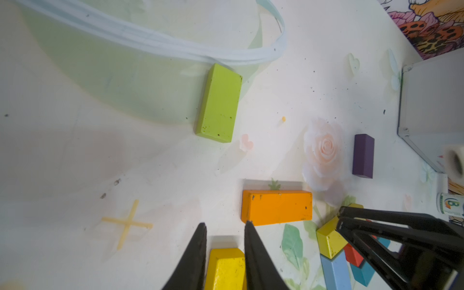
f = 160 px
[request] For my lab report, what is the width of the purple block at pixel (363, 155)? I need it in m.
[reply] It's about 0.031 m across.
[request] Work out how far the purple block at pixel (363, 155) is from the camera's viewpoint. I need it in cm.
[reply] It's 24.5 cm away.
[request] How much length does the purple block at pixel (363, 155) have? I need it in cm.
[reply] 6.3 cm end to end.
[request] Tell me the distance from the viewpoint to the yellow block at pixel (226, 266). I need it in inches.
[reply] That's 5.4 in.
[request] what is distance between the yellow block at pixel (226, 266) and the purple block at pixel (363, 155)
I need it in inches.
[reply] Roughly 9.7 in in a straight line.
